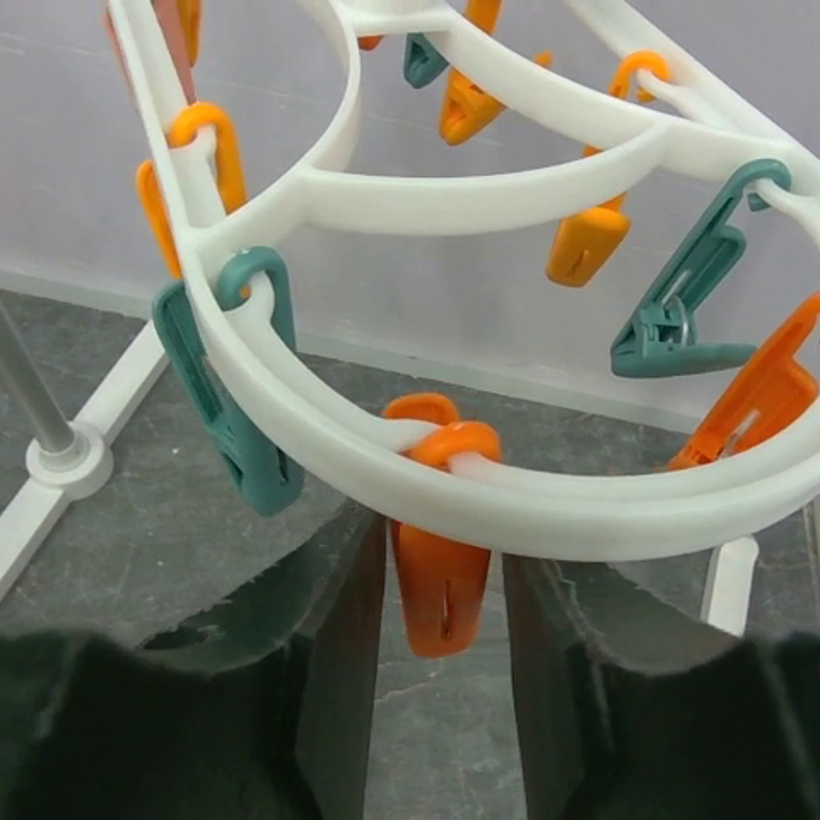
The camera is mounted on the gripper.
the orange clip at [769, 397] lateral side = right
